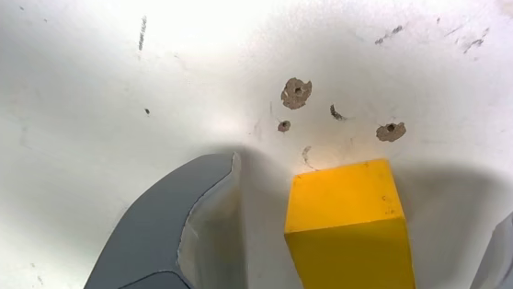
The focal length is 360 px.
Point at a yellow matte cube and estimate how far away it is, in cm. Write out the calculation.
Location: (345, 224)
Edge pixels: (288, 247), (406, 228)
Size in pixels = √((406 − 288)² + (247 − 228)²) = 120 px
Physical size ≈ 3.9 cm
Distance from the camera = focal length × physical size ÷ size in pixels = 360 × 3.9 ÷ 120 = 11.7 cm
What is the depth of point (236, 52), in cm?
13.6
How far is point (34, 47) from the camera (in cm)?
15.2
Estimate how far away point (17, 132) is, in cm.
17.9
